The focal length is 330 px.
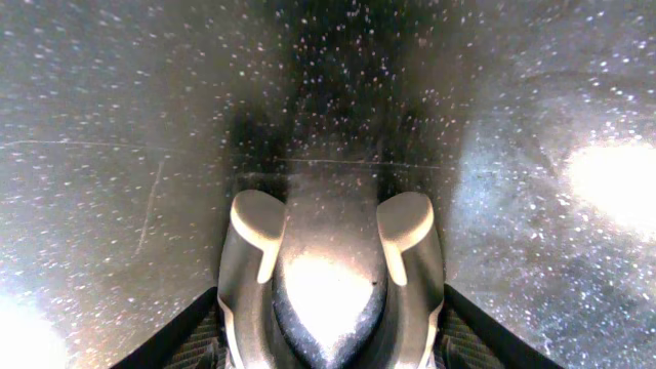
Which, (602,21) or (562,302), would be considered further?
(562,302)

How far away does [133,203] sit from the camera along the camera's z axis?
0.285 ft

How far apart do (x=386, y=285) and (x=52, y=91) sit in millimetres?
96

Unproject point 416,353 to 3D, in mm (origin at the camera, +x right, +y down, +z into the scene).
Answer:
(24, 43, 84)

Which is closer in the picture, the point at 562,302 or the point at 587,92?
the point at 587,92

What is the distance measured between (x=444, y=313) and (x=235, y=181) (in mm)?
60

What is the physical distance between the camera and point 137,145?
0.080 metres

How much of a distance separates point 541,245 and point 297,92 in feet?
0.254

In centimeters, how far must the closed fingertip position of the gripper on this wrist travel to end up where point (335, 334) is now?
1.3

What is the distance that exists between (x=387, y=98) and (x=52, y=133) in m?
0.079

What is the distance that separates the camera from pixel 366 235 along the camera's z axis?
0.087 metres

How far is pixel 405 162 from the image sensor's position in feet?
0.256

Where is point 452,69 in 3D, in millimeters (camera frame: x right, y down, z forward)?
(28, -25, 71)

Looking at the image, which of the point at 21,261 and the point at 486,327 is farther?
the point at 21,261

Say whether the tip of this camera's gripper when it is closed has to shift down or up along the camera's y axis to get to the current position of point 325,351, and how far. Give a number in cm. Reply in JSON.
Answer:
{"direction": "down", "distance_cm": 1.8}

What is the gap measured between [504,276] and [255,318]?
7.1 centimetres

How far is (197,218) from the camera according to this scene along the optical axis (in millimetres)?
87

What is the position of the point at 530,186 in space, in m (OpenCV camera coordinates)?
(0.052, 0.000, 0.083)

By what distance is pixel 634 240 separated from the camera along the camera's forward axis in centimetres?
8.9

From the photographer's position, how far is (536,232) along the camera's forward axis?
0.089 metres

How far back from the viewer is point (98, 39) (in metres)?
0.069

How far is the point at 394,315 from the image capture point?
0.088 m

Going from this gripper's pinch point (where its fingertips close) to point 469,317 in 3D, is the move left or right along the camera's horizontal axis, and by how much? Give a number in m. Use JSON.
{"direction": "right", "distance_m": 0.033}

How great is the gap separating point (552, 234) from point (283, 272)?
0.074 metres

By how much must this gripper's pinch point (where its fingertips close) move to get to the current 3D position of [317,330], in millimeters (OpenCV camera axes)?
(-1, 9, 6)
